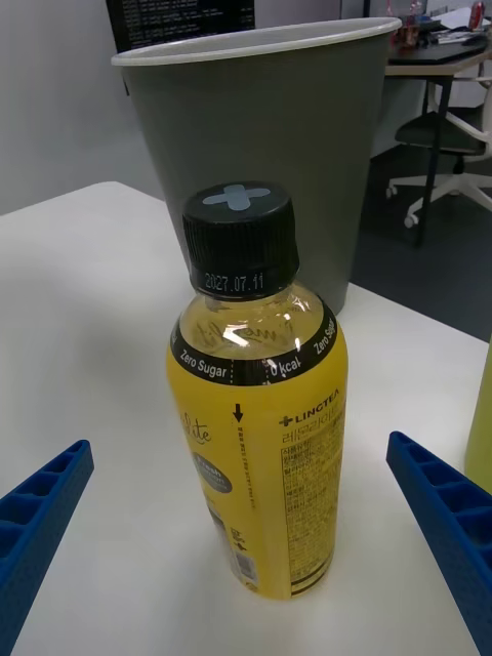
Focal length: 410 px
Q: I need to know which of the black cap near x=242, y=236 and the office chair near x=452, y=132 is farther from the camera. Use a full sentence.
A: Comparing the office chair near x=452, y=132 and the black cap near x=242, y=236, the more distant object is the office chair.
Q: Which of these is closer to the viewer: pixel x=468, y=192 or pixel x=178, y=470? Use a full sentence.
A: Comparing pixel x=468, y=192 and pixel x=178, y=470, the smaller distance from the camera belongs to pixel x=178, y=470.
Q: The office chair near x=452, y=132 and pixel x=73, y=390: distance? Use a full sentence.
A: In the real scene, the office chair near x=452, y=132 and pixel x=73, y=390 are separated by 202.5 cm, point to point.
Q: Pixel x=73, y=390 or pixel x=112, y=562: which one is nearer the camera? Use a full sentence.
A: Depth-wise, of pixel x=73, y=390 and pixel x=112, y=562, the nearer is pixel x=112, y=562.
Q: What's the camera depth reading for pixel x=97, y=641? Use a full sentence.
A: The depth of pixel x=97, y=641 is 20.8 cm.
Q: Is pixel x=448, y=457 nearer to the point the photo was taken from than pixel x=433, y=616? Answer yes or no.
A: No
